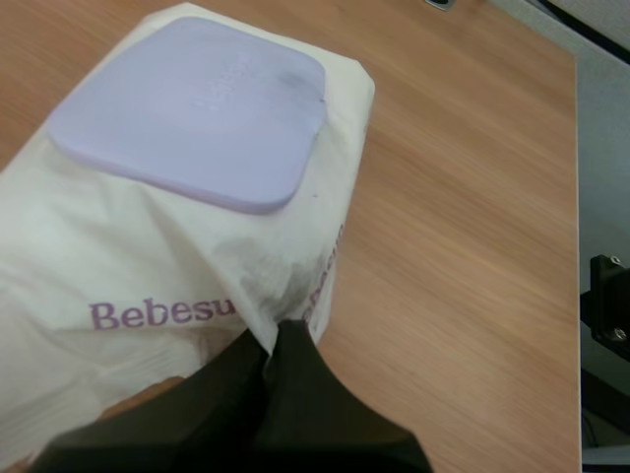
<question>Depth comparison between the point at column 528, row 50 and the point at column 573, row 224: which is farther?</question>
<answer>The point at column 528, row 50</answer>
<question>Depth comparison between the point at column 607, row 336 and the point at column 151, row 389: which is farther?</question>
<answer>The point at column 607, row 336</answer>
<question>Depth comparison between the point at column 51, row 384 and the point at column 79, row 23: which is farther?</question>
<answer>The point at column 79, row 23</answer>
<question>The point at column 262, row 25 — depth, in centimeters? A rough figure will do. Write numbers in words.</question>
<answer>Thirty-one centimetres</answer>
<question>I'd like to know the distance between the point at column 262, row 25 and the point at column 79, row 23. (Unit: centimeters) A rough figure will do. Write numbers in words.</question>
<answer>Thirteen centimetres</answer>
